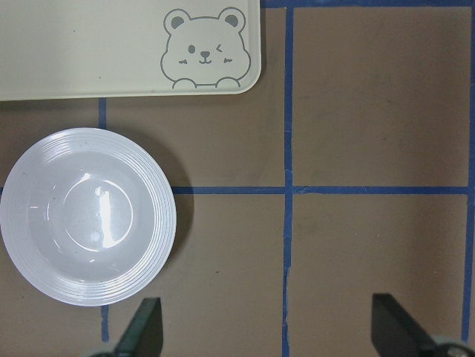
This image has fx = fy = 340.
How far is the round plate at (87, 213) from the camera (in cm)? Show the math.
Real size ≈ 22.4 cm
Edges: (87, 128), (87, 305)
Size in pixels = 305 − 128 = 177 px
Distance = focal length × real size / size in pixels = 340 × 22.4 / 177 = 43.0 cm
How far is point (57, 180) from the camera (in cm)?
43.6
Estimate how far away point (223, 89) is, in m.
0.44
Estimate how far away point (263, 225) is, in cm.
45.2
